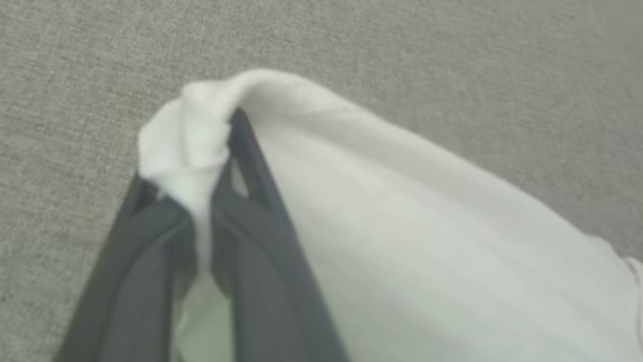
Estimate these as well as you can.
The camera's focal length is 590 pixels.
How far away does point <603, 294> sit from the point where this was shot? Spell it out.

Nineteen centimetres.

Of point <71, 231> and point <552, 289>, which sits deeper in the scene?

Point <552, 289>.

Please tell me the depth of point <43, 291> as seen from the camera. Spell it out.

Thirteen centimetres.

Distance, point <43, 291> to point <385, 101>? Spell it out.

Twelve centimetres.

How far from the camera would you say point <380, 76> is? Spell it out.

Twenty-one centimetres.

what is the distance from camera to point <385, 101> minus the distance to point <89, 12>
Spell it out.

Three centimetres.

